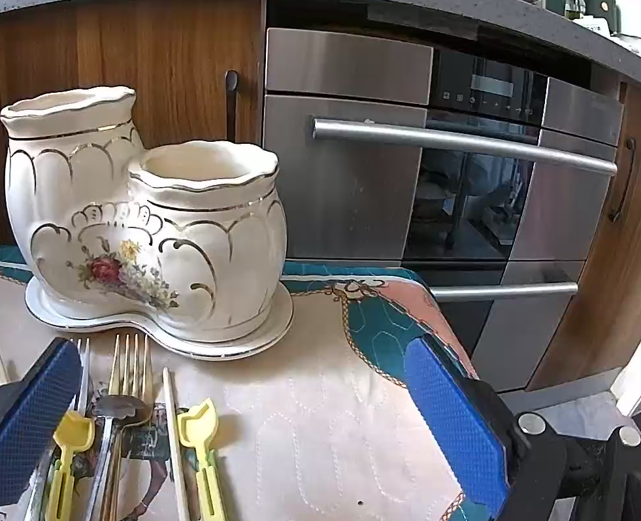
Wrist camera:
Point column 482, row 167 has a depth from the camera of 504 millimeters.
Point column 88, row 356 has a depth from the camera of 214 millimeters.
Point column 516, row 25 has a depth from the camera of 388 millimeters.
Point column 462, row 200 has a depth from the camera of 524 millimeters.
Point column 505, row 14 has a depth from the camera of 382 millimeters.
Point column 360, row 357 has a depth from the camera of 251 millimeters.
